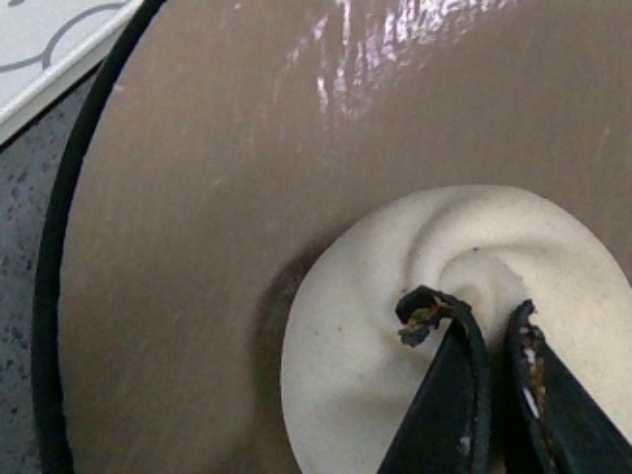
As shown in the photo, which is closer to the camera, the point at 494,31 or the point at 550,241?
the point at 550,241

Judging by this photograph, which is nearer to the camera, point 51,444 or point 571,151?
point 51,444

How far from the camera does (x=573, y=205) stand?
6.10 inches

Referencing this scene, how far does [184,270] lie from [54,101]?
0.096 m

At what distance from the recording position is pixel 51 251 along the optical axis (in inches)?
5.34

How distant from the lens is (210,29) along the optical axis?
0.158 metres

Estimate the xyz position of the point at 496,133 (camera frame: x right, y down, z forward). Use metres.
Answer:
(0.040, -0.023, 0.165)

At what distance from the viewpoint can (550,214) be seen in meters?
0.109

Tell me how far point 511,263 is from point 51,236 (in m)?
0.080

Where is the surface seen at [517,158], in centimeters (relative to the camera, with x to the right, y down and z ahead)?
(4.3, -1.7, 16.2)

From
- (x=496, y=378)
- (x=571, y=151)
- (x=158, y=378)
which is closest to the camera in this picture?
(x=496, y=378)

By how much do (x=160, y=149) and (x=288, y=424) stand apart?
0.062 m

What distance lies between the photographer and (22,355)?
0.184 meters

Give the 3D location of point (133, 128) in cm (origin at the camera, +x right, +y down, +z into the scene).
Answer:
(-3.4, -2.1, 14.8)

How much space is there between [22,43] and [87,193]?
0.106 meters

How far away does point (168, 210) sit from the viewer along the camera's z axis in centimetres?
14.6

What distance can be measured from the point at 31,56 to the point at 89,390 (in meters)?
0.129

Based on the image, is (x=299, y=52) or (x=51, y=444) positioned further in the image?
(x=299, y=52)

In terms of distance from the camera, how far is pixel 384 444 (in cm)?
9.9

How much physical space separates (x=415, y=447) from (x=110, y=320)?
73 mm

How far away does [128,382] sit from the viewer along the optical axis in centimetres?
12.9

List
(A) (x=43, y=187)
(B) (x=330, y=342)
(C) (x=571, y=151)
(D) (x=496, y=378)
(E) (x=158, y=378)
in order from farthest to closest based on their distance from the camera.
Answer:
(A) (x=43, y=187) > (C) (x=571, y=151) > (E) (x=158, y=378) > (B) (x=330, y=342) > (D) (x=496, y=378)

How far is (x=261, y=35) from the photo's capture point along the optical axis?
0.162 m
